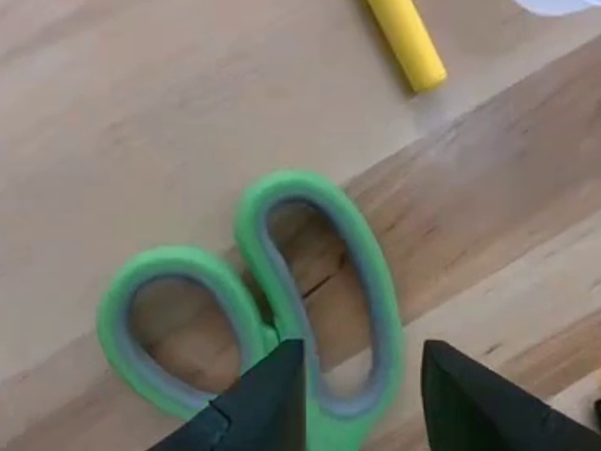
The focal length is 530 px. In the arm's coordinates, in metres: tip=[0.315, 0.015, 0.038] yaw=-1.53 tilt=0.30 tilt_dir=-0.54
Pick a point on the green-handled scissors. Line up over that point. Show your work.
Green-handled scissors: pixel (285, 319)
Spot straight below the gripper: (336, 331)
Gap right in the image ≈ -0.015 m
Gap up in the image ≈ 0.006 m
Image right, in the arm's axes = (cos(yaw), sin(yaw)) = (cos(-1.53), sin(-1.53)) = (0.041, -0.999)
Image up, in the arm's axes = (-sin(yaw), cos(yaw)) = (0.999, 0.041)
Move = gap right × image right + gap up × image up = -0.015 × (0.041, -0.999) + 0.006 × (0.999, 0.041) = (0.005, 0.015) m
Goal = tip + move = (0.315, 0.015) + (0.005, 0.015) = (0.320, 0.030) m
Length of the move = √(0.005² + 0.015²) = 0.016 m
Already lined up (within 0.02 m)? 0.016 < 0.02, so yes
